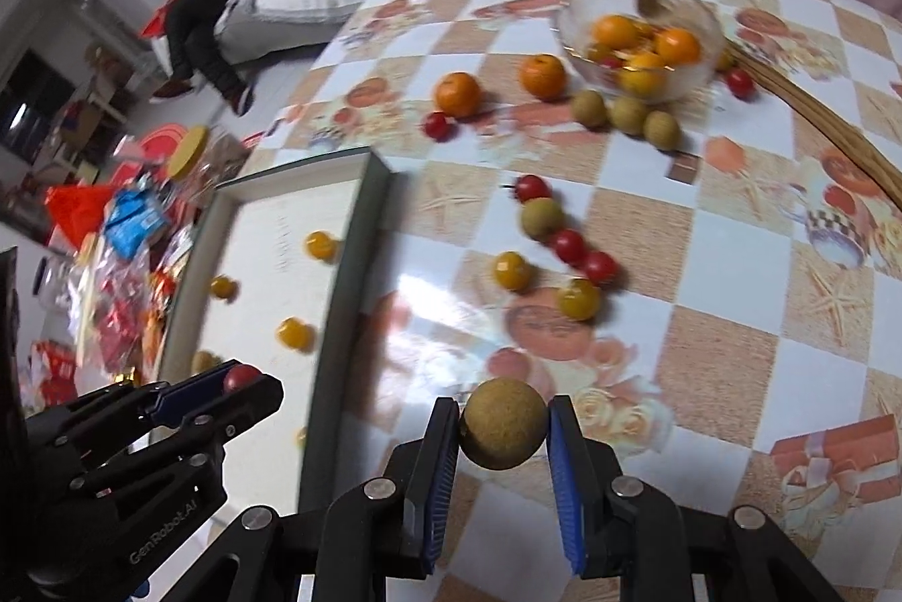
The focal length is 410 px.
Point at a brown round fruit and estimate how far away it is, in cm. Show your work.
Pixel: (504, 416)
Edges: (503, 377), (503, 469)
Apparent size = 469 − 377 = 92 px
Real size ≈ 2.5 cm
Distance = focal length × real size ÷ apparent size = 410 × 2.5 ÷ 92 = 11.1 cm
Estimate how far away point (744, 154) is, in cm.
22.8
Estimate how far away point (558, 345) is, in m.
0.23
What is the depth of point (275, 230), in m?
0.32
